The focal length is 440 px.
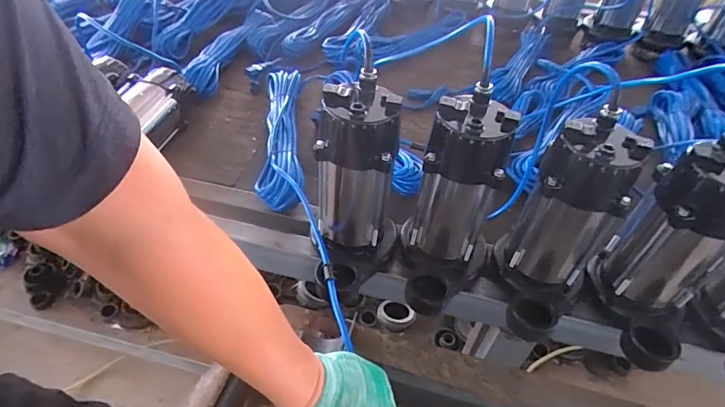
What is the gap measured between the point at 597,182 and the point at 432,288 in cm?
22.6

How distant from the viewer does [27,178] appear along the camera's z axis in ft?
0.697

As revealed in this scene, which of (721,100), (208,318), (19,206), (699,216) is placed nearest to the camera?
(19,206)

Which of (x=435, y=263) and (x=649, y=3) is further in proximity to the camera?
(x=649, y=3)

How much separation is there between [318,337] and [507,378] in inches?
8.96

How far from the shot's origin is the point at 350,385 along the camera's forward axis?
42.5 centimetres

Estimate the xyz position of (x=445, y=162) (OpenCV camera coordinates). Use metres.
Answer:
(0.090, -0.045, 0.481)

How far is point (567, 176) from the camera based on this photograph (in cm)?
45.4

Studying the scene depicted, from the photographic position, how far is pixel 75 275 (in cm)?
139.0

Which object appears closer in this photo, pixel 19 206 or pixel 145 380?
pixel 19 206

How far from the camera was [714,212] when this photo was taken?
43.3cm

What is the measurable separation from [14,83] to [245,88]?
0.725 metres

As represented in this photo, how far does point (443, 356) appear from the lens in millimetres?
524

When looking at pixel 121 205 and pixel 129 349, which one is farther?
pixel 129 349

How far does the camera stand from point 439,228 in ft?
1.970

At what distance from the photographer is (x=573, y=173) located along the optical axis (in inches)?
17.60

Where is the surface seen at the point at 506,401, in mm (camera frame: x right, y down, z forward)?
(168, 231, 516)

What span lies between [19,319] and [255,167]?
934 mm

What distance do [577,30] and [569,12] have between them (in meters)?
0.053

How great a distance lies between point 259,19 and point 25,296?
1.159 metres

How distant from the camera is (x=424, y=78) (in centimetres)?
105.4

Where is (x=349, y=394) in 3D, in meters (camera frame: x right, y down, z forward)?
(-0.012, 0.178, 0.413)

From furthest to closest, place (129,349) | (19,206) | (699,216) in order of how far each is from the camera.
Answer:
1. (129,349)
2. (699,216)
3. (19,206)
